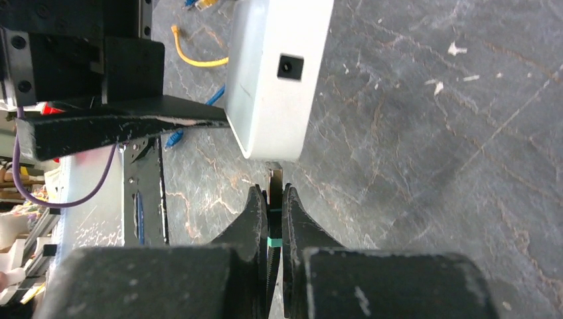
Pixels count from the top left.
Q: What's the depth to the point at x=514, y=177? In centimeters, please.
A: 14.5 centimeters
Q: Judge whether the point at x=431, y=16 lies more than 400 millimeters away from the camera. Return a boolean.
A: false
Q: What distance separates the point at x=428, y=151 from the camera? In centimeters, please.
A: 17.5 centimeters
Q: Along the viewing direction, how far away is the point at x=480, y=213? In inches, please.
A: 6.0 inches
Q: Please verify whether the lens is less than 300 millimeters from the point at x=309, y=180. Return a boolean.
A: true
